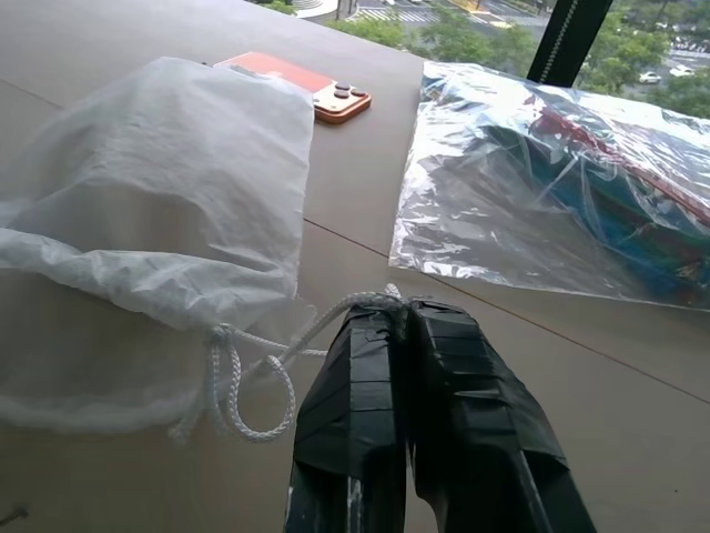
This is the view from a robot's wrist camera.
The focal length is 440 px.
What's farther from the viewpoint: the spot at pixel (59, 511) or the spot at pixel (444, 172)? spot at pixel (444, 172)
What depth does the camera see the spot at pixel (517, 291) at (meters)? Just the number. 0.233
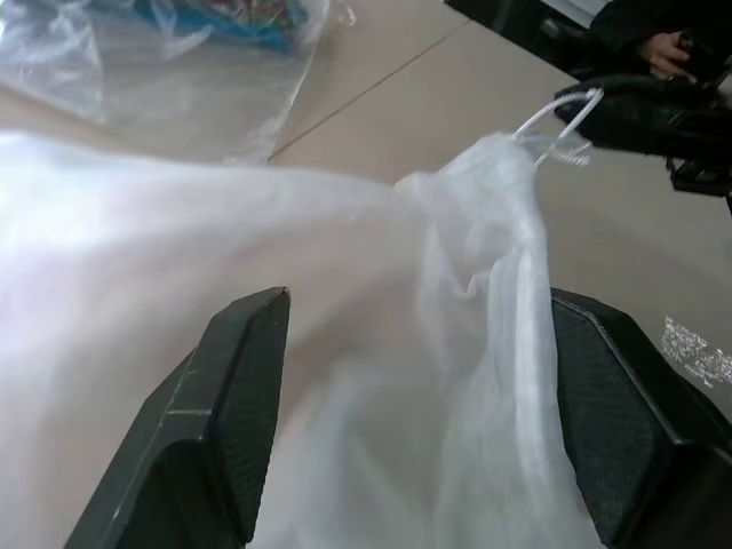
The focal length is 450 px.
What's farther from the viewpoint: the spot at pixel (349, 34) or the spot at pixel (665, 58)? spot at pixel (665, 58)
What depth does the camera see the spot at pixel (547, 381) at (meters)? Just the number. 0.079
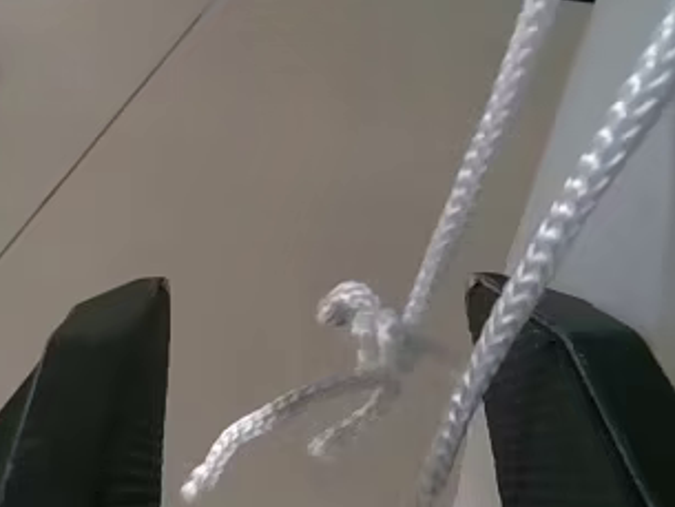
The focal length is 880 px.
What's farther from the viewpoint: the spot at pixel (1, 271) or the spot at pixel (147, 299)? spot at pixel (1, 271)
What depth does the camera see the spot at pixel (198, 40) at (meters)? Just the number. 0.472
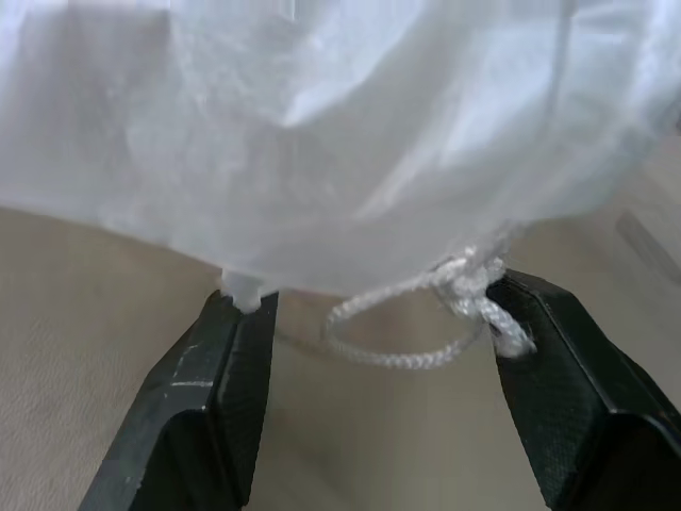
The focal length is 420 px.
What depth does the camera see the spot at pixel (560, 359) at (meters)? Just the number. 0.068
